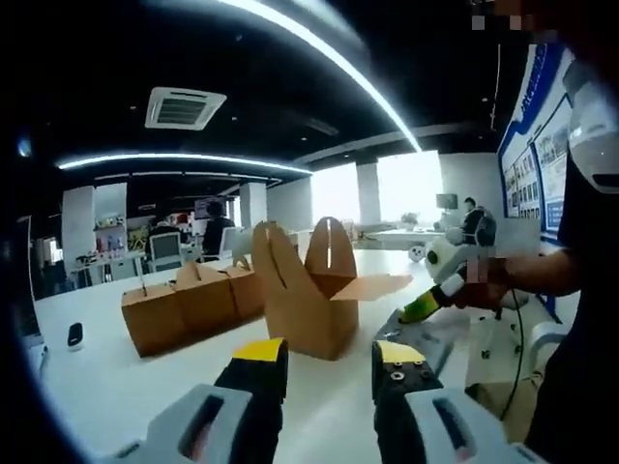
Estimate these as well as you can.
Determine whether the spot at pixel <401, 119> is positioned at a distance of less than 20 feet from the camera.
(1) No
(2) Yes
(2)
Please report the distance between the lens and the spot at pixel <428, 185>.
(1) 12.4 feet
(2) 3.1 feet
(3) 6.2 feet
(1)
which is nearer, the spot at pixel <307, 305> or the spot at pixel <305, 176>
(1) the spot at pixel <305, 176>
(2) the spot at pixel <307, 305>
(2)
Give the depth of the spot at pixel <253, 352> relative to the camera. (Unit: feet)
0.3 feet
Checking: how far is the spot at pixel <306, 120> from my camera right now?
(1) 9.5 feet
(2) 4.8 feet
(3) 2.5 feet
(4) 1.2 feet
(1)
